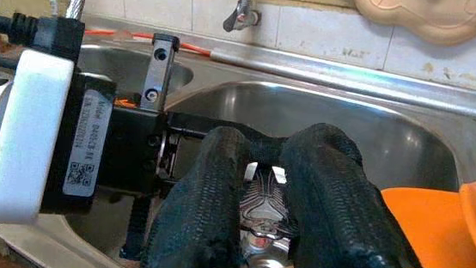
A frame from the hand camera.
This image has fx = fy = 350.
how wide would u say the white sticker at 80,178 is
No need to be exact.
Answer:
0.01 m
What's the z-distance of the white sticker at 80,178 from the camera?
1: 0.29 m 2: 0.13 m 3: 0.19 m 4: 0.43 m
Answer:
2
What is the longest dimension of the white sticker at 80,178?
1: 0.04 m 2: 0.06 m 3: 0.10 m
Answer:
1
